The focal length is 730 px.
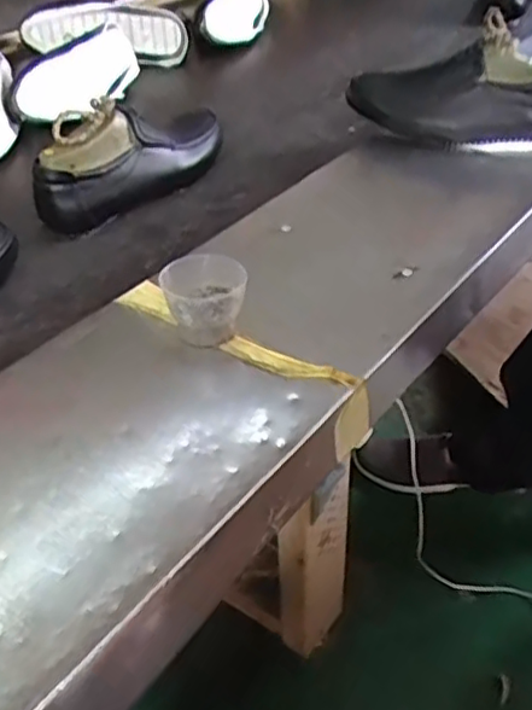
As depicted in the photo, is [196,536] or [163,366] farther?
[163,366]

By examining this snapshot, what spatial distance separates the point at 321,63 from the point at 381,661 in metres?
0.868

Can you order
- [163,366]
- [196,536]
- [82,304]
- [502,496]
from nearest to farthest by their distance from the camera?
[196,536] → [163,366] → [82,304] → [502,496]

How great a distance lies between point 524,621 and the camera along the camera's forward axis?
1.066 metres

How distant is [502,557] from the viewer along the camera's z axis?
1175 millimetres

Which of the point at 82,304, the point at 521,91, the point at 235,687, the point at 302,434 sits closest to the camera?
the point at 302,434

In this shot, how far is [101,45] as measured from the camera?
1.028 m

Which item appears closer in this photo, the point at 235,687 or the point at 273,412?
the point at 273,412

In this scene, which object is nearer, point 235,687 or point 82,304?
point 82,304

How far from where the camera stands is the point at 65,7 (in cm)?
112.4

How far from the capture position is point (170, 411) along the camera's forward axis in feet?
1.696

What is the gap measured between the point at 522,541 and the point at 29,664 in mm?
978

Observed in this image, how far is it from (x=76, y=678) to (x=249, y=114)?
84.6 centimetres

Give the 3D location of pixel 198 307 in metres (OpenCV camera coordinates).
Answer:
(-0.050, -0.035, 0.550)

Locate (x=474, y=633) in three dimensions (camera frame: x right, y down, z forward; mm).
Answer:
(311, 414, 1065)

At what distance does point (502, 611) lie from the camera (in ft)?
3.538

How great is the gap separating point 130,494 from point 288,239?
1.098 ft

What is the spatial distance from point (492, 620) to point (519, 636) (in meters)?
0.043

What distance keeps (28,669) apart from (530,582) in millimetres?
976

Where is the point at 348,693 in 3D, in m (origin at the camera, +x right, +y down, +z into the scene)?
(0.116, 0.478, 1.017)

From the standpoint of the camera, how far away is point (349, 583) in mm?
1100

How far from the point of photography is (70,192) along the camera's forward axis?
0.749m

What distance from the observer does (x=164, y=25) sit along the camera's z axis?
3.753 ft
